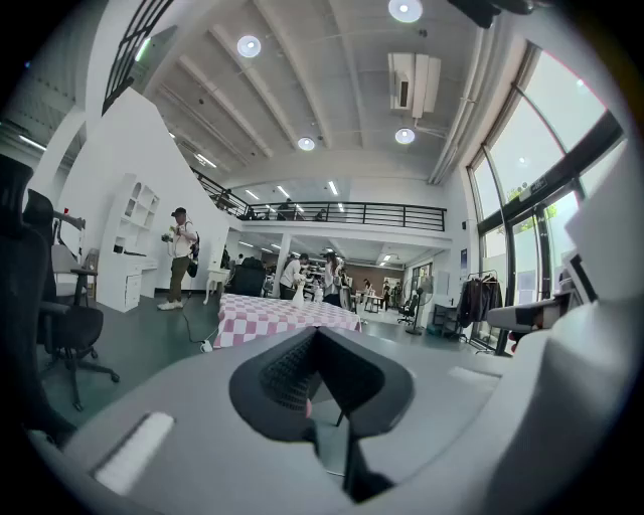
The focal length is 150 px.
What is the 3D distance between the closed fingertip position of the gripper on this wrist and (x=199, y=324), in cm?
260.2

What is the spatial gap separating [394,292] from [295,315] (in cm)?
611.7

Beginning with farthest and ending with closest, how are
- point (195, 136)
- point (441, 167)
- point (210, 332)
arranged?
point (195, 136)
point (441, 167)
point (210, 332)

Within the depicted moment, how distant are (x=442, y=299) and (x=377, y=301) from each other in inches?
117.31

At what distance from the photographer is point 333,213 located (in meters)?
4.764

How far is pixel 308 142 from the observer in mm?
3720

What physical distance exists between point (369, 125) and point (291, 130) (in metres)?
2.506

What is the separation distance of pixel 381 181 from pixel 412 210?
1.376 meters

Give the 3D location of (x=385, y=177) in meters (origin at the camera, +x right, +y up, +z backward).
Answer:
(2.189, 2.468, -4.202)

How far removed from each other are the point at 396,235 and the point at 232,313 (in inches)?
161.41

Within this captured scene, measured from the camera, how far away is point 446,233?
3.225 metres

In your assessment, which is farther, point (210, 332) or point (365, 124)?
point (365, 124)

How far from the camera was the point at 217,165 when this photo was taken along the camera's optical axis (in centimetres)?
501.4

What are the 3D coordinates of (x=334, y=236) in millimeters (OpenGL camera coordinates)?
(527, 548, -4369)

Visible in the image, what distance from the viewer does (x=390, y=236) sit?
3.843m

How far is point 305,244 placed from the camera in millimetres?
5804

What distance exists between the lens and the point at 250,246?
598.4cm

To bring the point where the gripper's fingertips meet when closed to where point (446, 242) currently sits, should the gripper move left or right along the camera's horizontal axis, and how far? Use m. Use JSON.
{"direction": "right", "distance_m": 3.394}

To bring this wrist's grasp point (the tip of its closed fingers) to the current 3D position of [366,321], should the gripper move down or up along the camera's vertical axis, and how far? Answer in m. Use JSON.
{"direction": "down", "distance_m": 1.813}

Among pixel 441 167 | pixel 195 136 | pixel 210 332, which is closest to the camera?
pixel 210 332

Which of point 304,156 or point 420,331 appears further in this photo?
point 304,156

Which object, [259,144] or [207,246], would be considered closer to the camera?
[207,246]

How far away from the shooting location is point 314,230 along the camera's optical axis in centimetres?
458.7

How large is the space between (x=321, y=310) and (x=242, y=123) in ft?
18.892

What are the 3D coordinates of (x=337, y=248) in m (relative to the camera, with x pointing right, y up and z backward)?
(0.800, 0.250, -5.683)

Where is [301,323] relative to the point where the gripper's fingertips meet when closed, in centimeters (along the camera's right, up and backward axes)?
(-11.9, -44.4, -93.0)

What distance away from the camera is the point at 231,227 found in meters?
4.966
